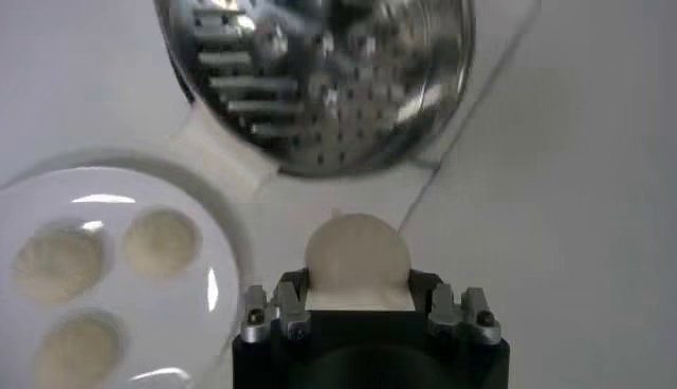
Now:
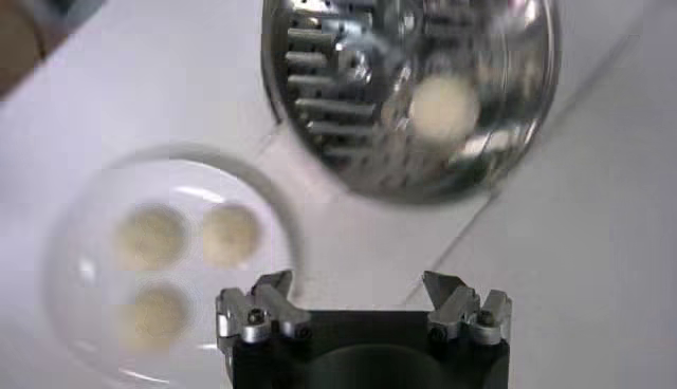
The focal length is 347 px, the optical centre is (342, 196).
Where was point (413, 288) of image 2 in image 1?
hidden
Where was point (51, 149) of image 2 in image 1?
out of view
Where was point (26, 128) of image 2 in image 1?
out of view
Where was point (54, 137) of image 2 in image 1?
out of view
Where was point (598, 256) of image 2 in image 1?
hidden
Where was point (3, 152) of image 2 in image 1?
out of view
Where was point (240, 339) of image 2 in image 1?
on the gripper
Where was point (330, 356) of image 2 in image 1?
on the gripper
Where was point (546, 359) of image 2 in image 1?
out of view
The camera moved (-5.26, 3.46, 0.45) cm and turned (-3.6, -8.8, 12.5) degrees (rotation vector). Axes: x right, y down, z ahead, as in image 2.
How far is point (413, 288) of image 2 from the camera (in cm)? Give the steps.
Same point in image 1: hidden, so can't triangulate
Depth ≈ 56.1 cm
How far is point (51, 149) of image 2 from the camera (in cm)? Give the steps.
Same point in image 1: out of view, so can't triangulate
Depth ≈ 43.1 cm
